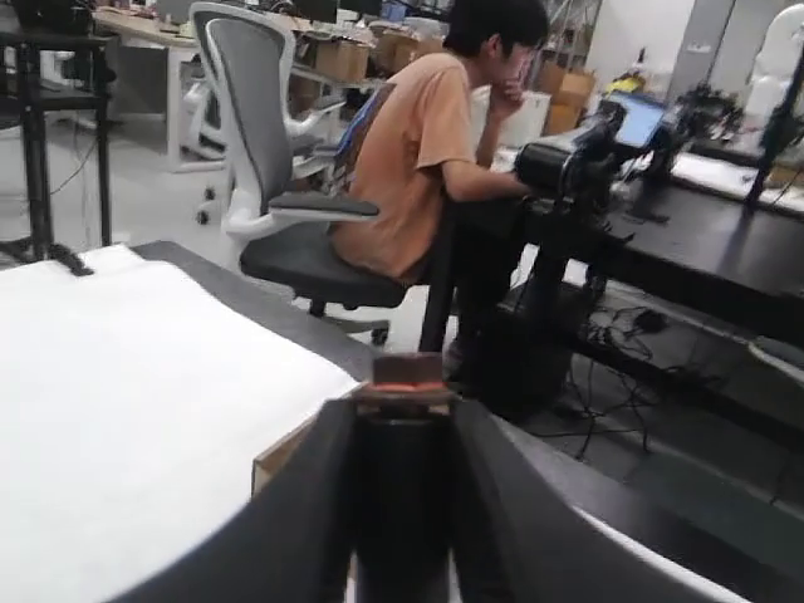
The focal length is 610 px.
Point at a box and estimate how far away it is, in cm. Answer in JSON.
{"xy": [342, 59], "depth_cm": 327.9}
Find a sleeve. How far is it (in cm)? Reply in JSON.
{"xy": [445, 107], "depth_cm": 143.9}
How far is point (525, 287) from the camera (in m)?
1.957
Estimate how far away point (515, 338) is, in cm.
176.3
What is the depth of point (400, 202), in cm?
155.5
